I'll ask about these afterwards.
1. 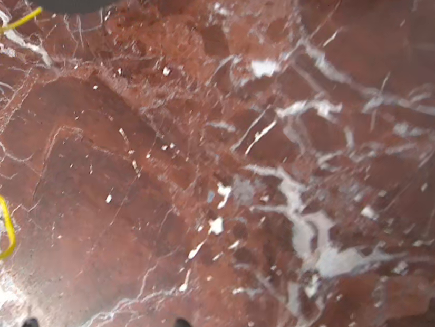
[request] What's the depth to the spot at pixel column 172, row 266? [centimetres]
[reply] Roughly 26.5 centimetres
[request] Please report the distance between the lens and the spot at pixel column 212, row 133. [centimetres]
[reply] Roughly 29.2 centimetres
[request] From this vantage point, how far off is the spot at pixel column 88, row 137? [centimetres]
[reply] Roughly 29.1 centimetres
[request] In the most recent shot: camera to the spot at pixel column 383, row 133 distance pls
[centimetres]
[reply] Roughly 29.3 centimetres
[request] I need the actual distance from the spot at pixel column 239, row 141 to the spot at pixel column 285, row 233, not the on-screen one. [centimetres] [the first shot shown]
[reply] Roughly 6.7 centimetres
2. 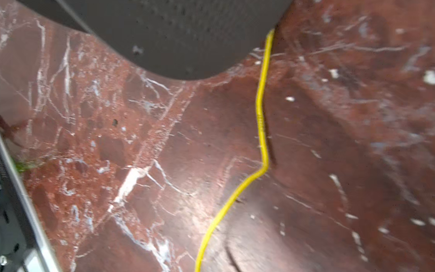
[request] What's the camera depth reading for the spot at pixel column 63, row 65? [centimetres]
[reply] Roughly 25.1 centimetres
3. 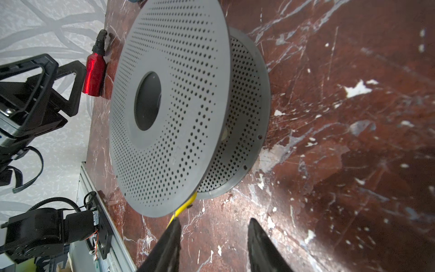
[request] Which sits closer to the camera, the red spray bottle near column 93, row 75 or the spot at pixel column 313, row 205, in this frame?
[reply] The spot at pixel column 313, row 205
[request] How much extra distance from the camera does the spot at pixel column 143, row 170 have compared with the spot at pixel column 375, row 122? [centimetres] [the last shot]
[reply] Roughly 4.9 centimetres
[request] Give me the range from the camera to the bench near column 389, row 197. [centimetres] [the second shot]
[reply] Roughly 14.1 centimetres
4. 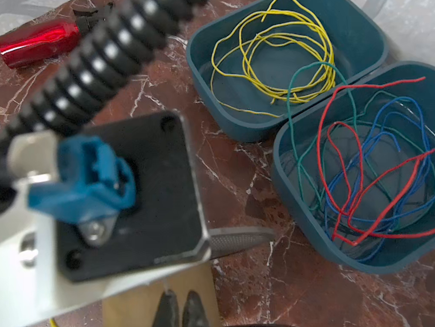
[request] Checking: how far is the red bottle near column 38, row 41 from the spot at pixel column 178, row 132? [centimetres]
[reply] Roughly 45.1 centimetres
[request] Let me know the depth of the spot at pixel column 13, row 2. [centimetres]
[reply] Roughly 46.6 centimetres
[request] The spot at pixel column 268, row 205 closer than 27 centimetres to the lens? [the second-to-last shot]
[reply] Yep
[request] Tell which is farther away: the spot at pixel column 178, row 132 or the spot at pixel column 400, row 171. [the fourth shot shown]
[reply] The spot at pixel column 400, row 171
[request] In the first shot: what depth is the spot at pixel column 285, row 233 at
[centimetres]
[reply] Roughly 27.3 centimetres
